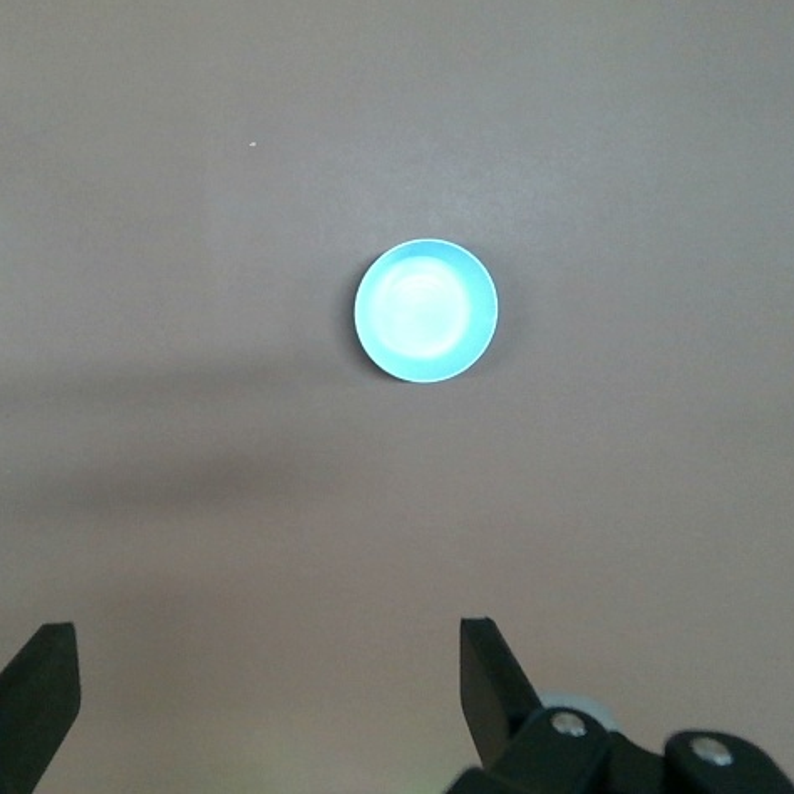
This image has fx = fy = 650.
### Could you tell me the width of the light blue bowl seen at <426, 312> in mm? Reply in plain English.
122 millimeters or so.

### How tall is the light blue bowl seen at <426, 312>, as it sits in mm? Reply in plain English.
It's 21 millimeters tall.

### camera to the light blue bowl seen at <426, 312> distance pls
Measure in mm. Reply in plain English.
About 575 millimeters.

